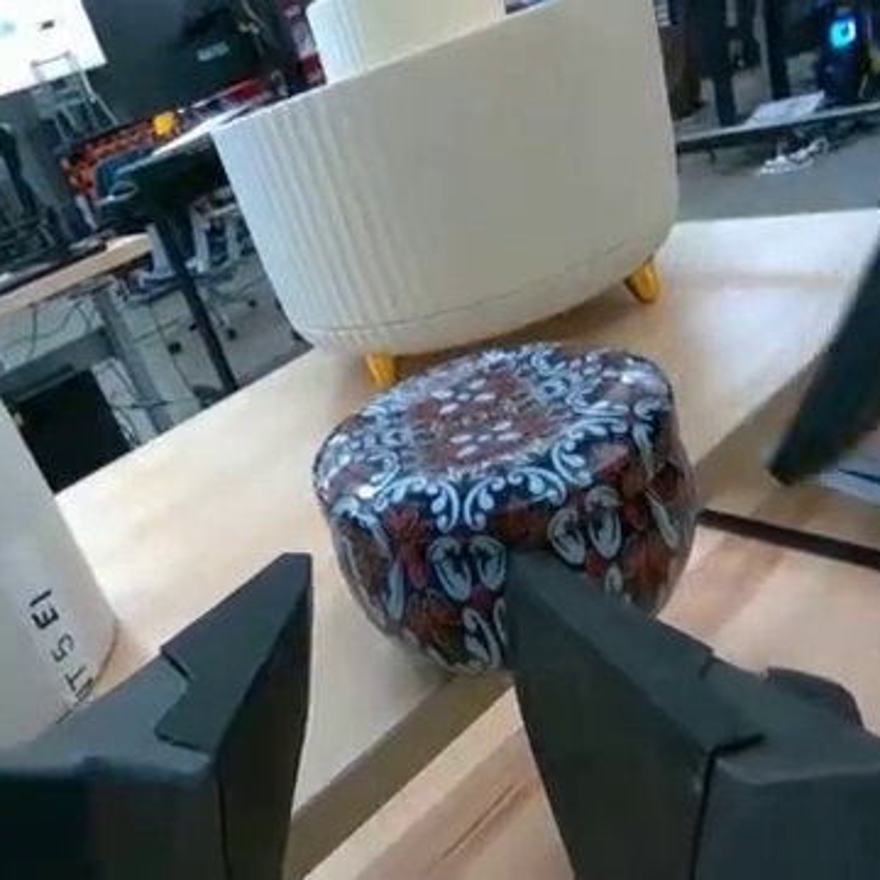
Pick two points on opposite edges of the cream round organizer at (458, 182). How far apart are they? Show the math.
Physical span ≈ 14.0 cm
Opposite edges: (231, 177), (675, 177)
Span in pixels = 675 - 231 = 444 px
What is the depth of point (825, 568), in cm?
33.0
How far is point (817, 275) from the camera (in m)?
0.232
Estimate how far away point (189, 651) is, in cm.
7.5
